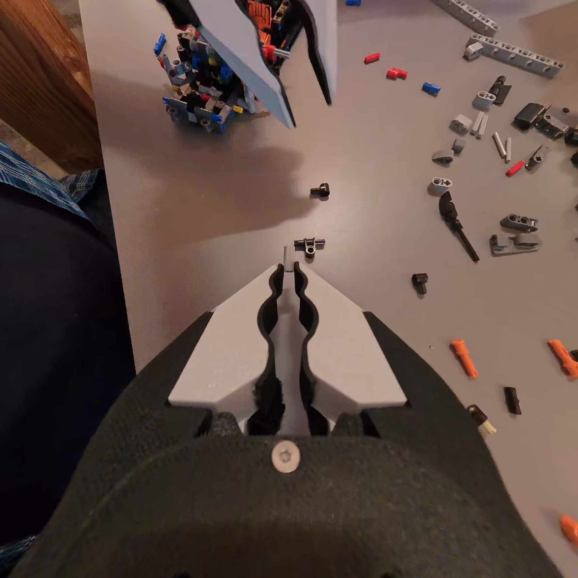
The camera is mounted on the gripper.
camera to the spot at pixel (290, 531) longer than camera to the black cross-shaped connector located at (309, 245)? No.
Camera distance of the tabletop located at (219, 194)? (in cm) 20.7 centimetres.
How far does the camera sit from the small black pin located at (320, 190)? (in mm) 198 millimetres.
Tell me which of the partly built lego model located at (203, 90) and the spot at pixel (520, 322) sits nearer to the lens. The spot at pixel (520, 322).
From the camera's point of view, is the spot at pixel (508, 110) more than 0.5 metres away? No.
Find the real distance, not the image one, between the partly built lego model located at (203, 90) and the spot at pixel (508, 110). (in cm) 27.9 centimetres.
